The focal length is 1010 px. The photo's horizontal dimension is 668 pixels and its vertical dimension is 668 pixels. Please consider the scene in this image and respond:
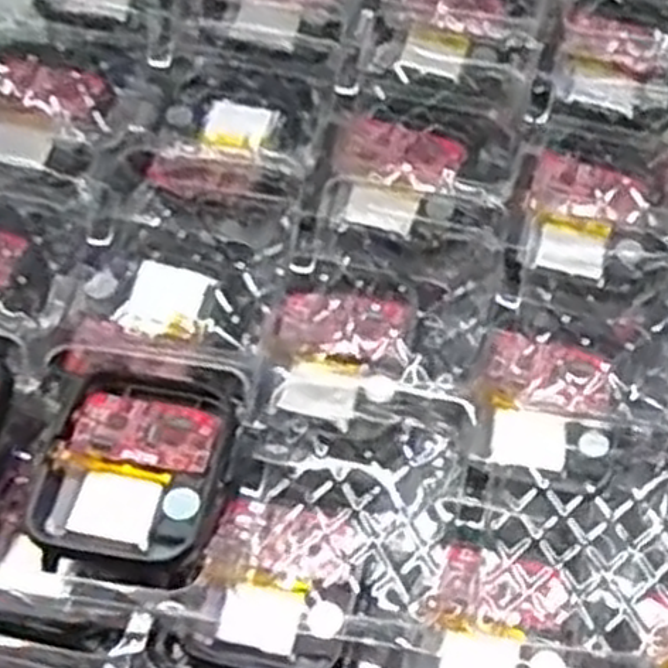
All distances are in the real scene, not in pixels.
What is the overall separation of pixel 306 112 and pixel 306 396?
0.083 m

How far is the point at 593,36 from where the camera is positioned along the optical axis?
290mm

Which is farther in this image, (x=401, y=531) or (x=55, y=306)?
(x=55, y=306)

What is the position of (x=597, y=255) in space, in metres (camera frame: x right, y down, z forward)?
(0.068, -0.020, 0.259)

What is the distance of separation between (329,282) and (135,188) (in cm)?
5.5

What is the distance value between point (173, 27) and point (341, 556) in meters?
0.156

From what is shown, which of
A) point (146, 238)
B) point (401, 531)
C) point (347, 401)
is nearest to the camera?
point (401, 531)

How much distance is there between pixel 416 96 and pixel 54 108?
0.092 meters

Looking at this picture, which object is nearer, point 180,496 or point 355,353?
point 180,496

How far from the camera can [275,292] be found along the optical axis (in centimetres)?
25.2

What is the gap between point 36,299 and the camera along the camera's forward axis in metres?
0.253

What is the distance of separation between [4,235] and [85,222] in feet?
0.062

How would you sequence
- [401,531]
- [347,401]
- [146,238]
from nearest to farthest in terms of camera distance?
[401,531]
[347,401]
[146,238]

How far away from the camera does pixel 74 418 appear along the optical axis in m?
0.229

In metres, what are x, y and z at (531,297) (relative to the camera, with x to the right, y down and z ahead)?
(0.048, -0.008, 0.244)

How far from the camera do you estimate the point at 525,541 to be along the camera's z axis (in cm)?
21.3

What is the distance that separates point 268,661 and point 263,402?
0.058m

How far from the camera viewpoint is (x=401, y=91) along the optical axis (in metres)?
0.283

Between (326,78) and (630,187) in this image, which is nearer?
(630,187)

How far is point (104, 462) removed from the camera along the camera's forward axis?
0.739ft

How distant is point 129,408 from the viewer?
232 millimetres

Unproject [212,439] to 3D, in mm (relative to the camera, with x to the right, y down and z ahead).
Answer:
(-26, 24, 226)

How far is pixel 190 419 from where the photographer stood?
23.0 centimetres
